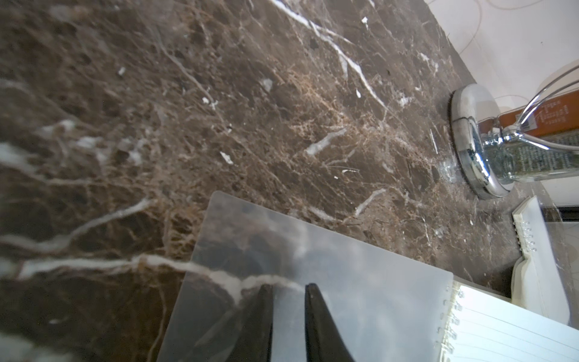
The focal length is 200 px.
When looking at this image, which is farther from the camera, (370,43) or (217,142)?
(370,43)

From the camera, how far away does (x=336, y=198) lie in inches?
5.24

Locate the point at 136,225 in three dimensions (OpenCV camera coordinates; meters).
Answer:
(-0.058, 0.016, 0.078)

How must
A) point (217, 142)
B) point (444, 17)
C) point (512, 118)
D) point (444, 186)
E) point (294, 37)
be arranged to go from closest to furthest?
point (217, 142)
point (294, 37)
point (444, 186)
point (512, 118)
point (444, 17)

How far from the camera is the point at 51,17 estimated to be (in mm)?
75

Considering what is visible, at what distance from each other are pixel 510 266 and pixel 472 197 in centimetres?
12.3

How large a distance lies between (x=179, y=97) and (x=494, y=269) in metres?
0.368

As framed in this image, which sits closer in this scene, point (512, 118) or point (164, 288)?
point (164, 288)

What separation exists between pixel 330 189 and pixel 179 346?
103mm

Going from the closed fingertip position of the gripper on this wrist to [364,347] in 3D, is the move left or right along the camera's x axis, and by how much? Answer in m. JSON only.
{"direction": "right", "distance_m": 0.048}

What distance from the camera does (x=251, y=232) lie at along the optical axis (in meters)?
0.100

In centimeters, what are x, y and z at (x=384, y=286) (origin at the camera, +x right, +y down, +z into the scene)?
(6.8, 6.9, 14.1)

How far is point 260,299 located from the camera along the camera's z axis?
8.2 centimetres

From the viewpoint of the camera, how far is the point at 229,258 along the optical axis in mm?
93

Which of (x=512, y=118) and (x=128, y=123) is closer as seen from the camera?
(x=128, y=123)

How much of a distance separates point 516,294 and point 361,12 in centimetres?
35.4

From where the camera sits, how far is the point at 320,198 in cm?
12.6

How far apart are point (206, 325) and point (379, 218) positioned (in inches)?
5.00

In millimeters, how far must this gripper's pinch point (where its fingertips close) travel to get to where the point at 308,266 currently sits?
23

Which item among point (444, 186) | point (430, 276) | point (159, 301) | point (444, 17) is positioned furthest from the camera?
point (444, 17)

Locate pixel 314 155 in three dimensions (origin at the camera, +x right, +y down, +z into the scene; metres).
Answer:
(0.018, -0.015, 0.129)

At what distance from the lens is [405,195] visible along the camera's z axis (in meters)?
0.174

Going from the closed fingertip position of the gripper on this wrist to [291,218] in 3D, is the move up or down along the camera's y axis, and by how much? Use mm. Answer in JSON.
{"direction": "up", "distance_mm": 31}

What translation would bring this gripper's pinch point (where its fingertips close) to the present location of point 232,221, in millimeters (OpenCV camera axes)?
(-26, -32, 1)

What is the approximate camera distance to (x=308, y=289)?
0.089 metres

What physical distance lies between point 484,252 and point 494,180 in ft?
0.268

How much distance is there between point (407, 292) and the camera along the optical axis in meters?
0.153
